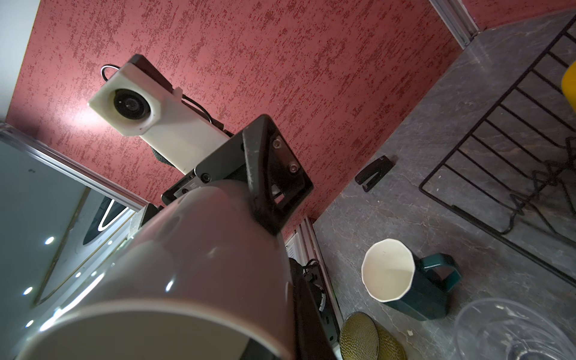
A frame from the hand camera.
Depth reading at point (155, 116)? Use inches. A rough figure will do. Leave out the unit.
5
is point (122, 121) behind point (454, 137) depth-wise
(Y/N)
N
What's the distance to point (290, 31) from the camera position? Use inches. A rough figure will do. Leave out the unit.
22
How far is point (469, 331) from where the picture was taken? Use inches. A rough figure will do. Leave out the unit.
11
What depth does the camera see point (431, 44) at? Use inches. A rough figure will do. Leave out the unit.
24
